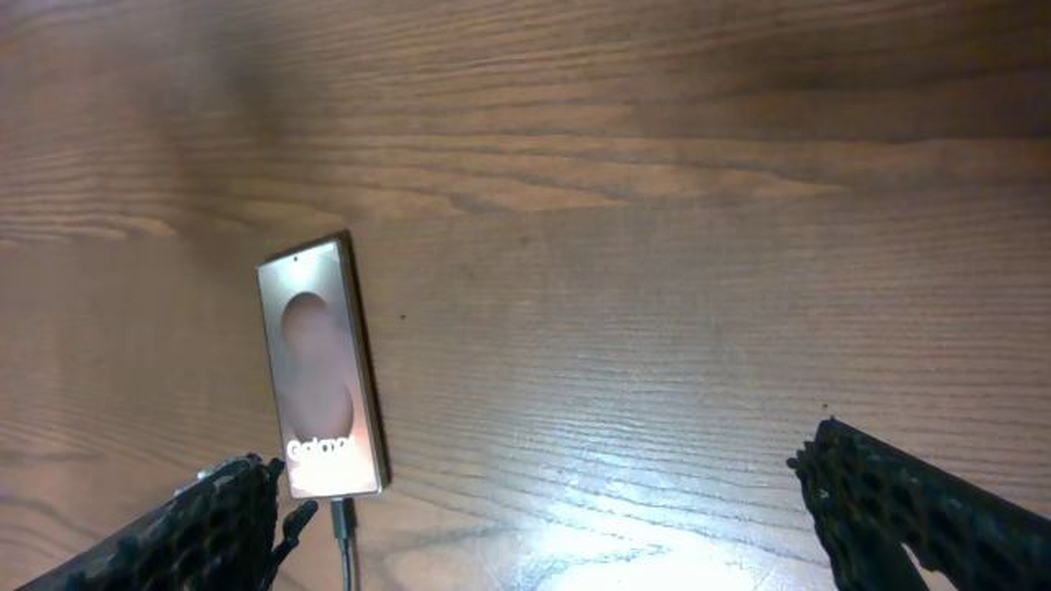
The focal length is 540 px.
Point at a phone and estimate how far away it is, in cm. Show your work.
Position in the image: (307, 286)
Edge pixels: (301, 246), (340, 496)
Size in pixels = sqrt((340 - 301)^2 + (496 - 246)^2) = 253 px
Actual size ≈ 16.3 cm
Distance = focal length * actual size / size in pixels = 540 * 16.3 / 253 = 34.8 cm
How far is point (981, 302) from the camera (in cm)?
22.7
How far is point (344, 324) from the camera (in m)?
0.337
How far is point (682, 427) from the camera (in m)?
0.270
